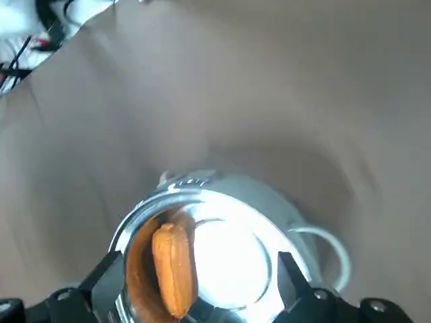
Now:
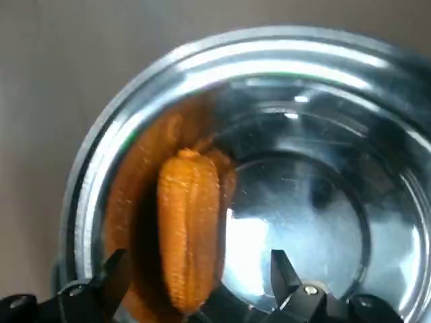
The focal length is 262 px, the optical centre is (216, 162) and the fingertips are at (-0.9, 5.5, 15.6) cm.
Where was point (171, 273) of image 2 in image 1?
[167, 296]
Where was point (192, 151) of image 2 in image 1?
[169, 224]
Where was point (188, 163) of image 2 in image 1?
[167, 234]
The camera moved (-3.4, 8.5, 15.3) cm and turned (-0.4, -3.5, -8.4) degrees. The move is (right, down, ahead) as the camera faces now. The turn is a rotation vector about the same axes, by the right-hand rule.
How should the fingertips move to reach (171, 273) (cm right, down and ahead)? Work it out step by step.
In image 1: (167, 296)
Lens distortion: small, but the point shifts too little to triangulate reliably
Depth by eye ≈ 19.5 cm
Right of the camera = (x − centre x) × depth ÷ focal length = (171 − 216) × 19.5 ÷ 262 = -3.3 cm
Down from the camera = (y − centre y) × depth ÷ focal length = (273 − 162) × 19.5 ÷ 262 = 8.3 cm
Offset = (right, down, depth) − fingertips = (-3.3, 8.3, 19.5) − (-0.9, 5.5, 15.6) = (-2.4, 2.8, 3.9) cm
Is that point where the fingertips would close? no
